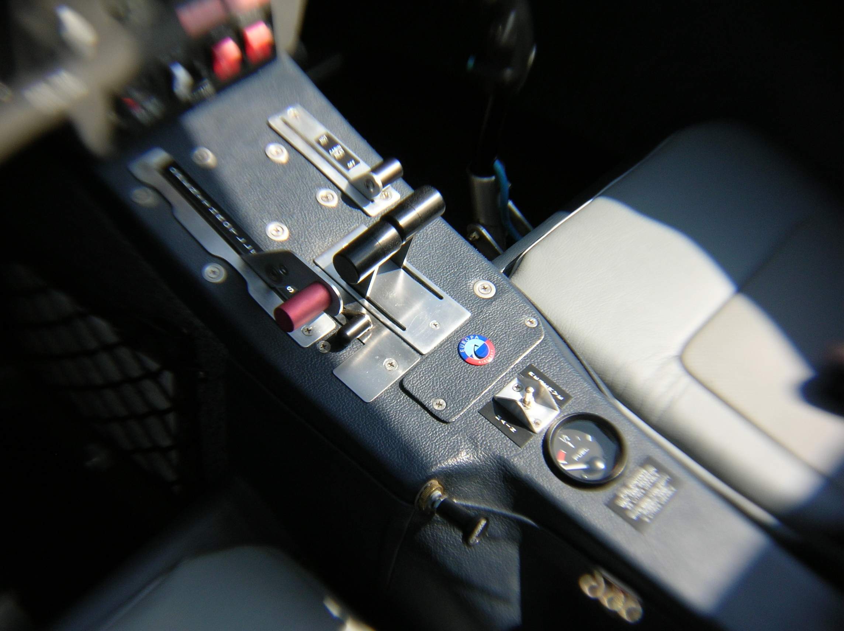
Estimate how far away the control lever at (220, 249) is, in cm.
136.9
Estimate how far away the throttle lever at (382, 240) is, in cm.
136.1
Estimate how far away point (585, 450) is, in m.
1.339
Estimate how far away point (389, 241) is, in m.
1.348
